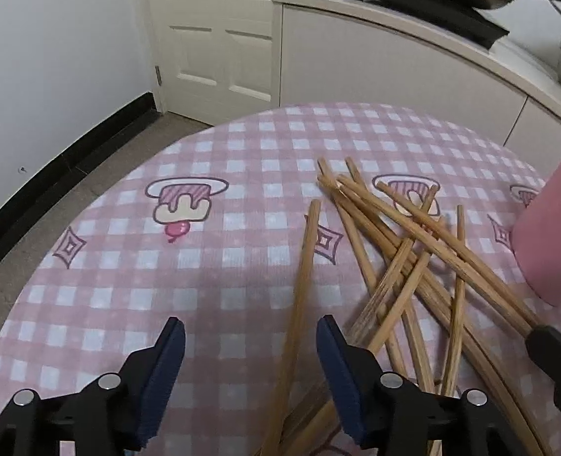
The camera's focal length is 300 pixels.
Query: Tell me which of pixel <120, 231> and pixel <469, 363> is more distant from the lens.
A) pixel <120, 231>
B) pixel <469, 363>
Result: A) pixel <120, 231>
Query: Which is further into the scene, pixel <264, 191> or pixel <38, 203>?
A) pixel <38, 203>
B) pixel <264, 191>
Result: A) pixel <38, 203>
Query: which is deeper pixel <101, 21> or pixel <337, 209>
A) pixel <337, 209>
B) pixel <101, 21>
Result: B) pixel <101, 21>
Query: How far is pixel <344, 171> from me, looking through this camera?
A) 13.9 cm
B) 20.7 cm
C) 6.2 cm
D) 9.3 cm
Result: B) 20.7 cm
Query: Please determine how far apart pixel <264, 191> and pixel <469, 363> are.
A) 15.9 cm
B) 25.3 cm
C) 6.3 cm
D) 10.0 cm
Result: A) 15.9 cm
